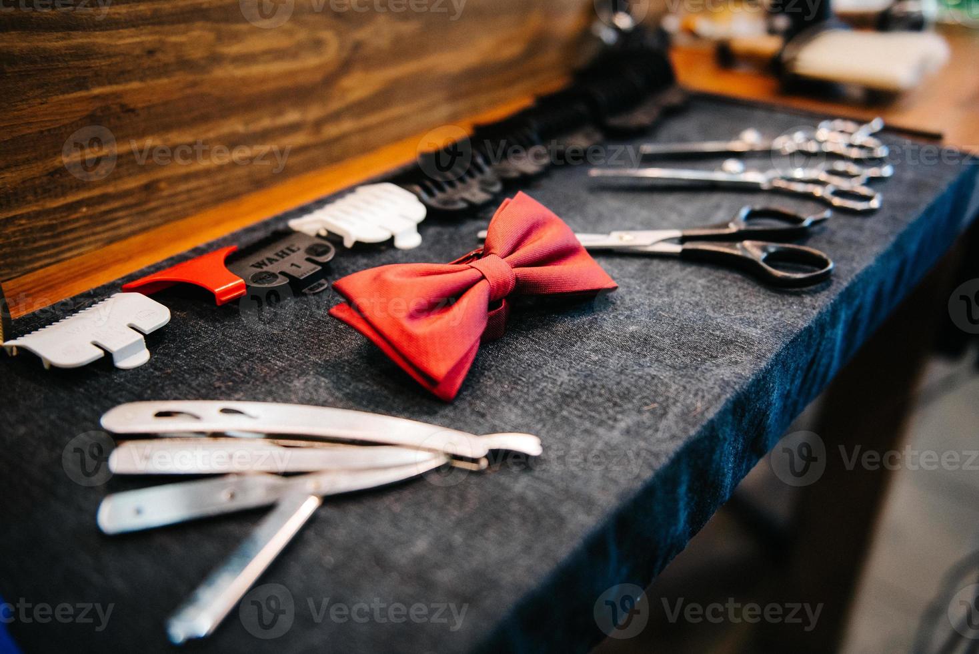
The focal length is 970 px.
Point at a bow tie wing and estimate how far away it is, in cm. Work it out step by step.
Position in the image: (420, 318)
Endpoints: (338, 281), (477, 344)
Size in pixels = √((477 - 338)² + (344 - 281)²) = 153 px
True size ≈ 6.0 cm
Distance from the camera = focal length × true size / size in pixels = 970 × 6.0 / 153 = 38.0 cm
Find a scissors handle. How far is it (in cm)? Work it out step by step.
Position in the image: (763, 260)
Endpoints: (681, 249), (832, 270)
Size in pixels = √((832 - 681)² + (270 - 249)²) = 152 px
True size ≈ 7.1 cm
Distance from the camera = focal length × true size / size in pixels = 970 × 7.1 / 152 = 45.3 cm
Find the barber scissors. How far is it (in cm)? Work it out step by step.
Position in the image: (773, 180)
Endpoints: (591, 169), (879, 195)
Size in pixels = √((879 - 591)² + (195 - 169)²) = 289 px
True size ≈ 15.8 cm
Distance from the camera = focal length × true size / size in pixels = 970 × 15.8 / 289 = 53.0 cm
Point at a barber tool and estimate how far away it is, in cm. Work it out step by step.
Position in the image: (259, 486)
Endpoints: (102, 506), (533, 436)
Size in pixels = √((533 - 102)² + (506 - 436)²) = 437 px
True size ≈ 15.4 cm
Distance from the camera = focal length × true size / size in pixels = 970 × 15.4 / 437 = 34.2 cm
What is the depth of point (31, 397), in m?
0.38
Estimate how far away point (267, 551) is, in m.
0.32
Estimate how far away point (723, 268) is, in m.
0.46
